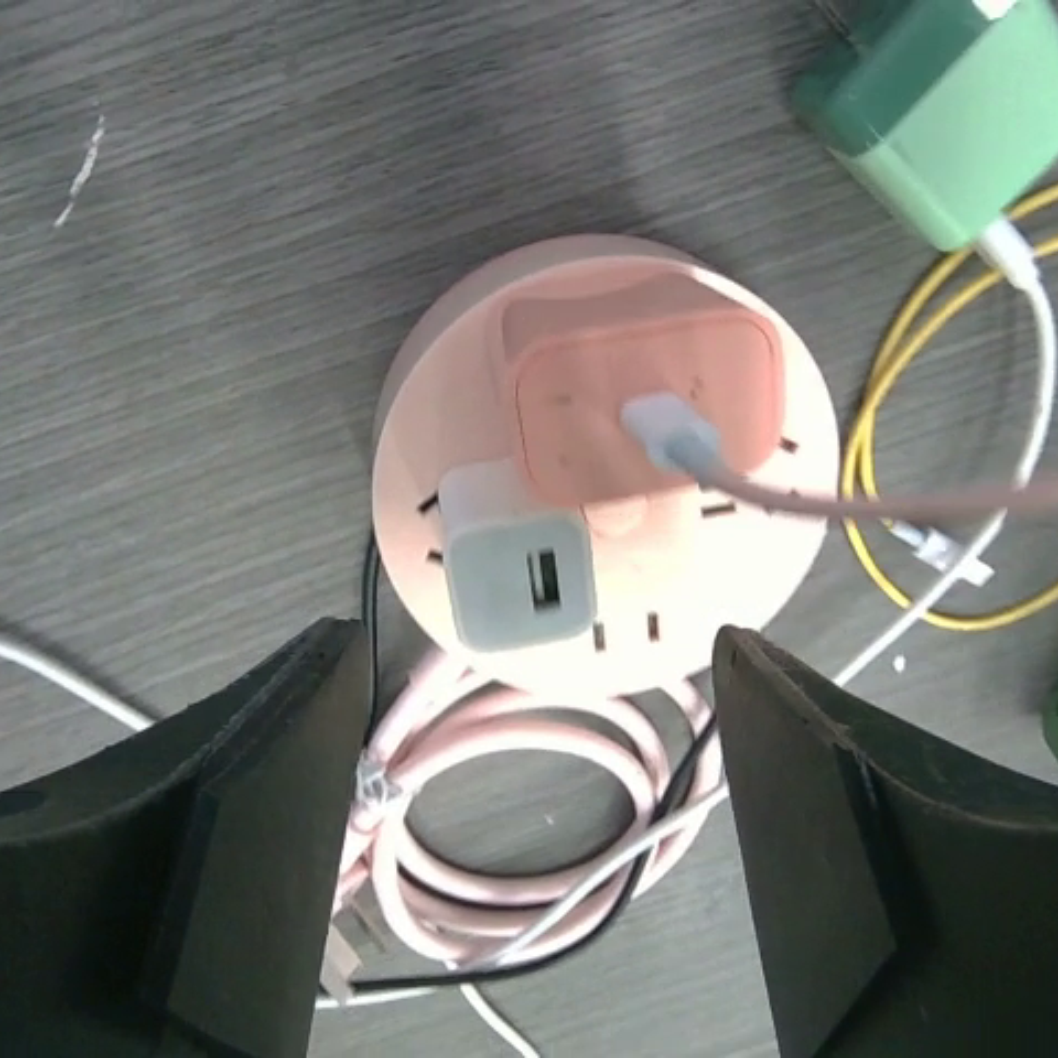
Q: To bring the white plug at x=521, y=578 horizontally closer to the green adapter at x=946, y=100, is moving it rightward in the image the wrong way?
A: no
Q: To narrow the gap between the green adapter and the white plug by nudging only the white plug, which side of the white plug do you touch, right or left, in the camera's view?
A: left
